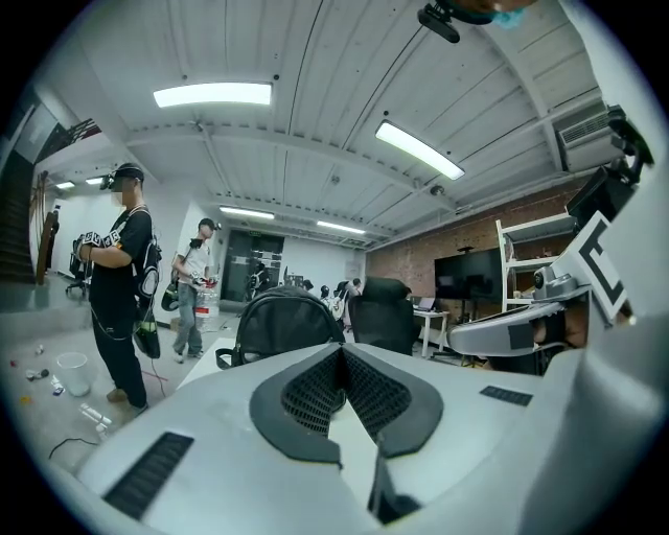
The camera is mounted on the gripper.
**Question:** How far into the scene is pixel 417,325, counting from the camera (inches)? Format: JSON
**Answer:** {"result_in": 104.1}

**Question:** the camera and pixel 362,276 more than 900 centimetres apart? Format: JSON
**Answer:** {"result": false}

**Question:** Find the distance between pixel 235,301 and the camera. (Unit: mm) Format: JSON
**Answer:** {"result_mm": 4034}

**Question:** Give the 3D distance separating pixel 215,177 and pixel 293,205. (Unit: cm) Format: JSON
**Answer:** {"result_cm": 176.6}

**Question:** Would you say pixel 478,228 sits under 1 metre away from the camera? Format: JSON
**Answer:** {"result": false}

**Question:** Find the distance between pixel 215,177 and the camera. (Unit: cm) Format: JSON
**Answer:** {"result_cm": 236.0}

